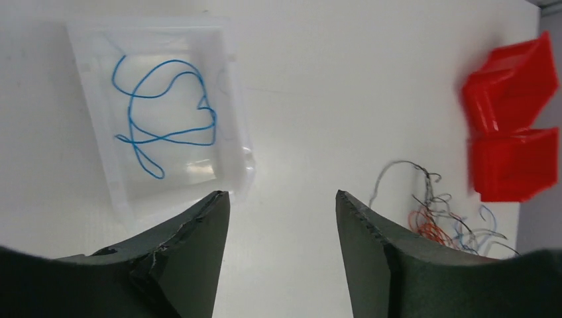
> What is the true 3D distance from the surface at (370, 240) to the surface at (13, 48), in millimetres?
324
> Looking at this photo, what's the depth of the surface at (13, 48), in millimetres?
243
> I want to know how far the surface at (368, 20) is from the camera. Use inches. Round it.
16
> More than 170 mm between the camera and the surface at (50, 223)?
Yes.
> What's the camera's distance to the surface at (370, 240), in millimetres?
86
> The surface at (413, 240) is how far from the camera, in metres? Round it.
0.08
